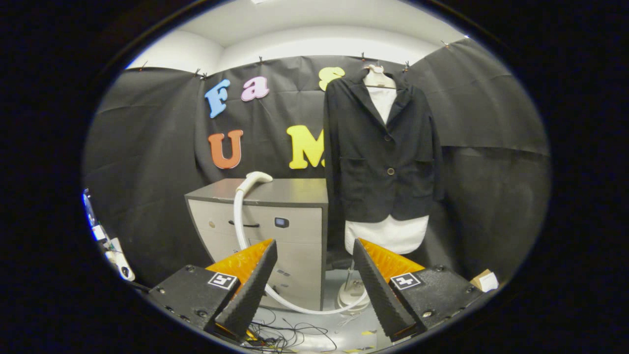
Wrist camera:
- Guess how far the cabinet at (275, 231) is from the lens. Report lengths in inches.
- about 18.1 inches
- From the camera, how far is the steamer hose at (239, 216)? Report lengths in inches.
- about 15.5 inches
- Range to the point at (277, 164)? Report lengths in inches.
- about 39.9 inches
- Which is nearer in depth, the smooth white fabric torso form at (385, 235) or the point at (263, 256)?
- the point at (263, 256)
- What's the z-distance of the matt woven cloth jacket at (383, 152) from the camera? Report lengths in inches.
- about 19.7 inches
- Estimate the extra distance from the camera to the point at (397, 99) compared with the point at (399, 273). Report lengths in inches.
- about 14.4 inches
